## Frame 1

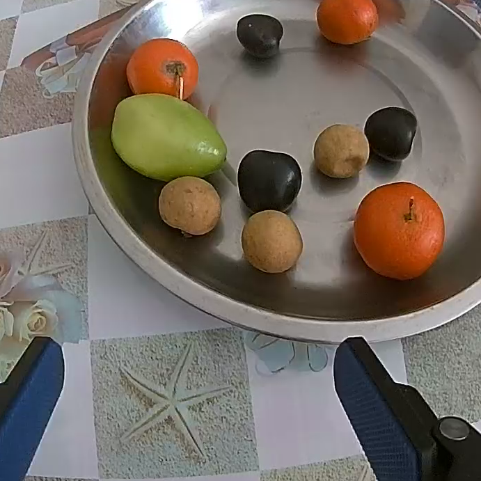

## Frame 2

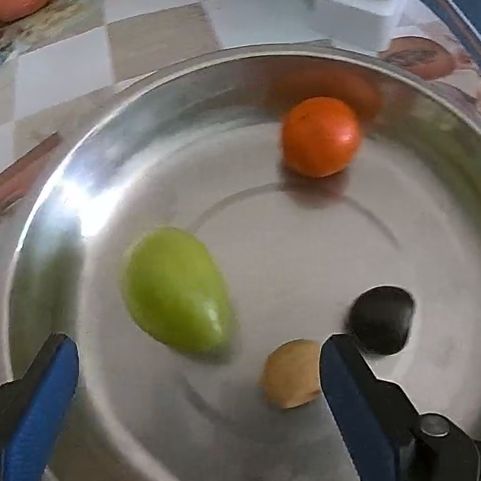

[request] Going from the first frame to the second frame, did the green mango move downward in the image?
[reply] Yes.
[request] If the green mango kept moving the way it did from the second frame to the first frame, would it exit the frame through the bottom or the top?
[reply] The top.
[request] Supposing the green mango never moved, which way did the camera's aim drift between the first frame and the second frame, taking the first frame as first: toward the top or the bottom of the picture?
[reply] The top.
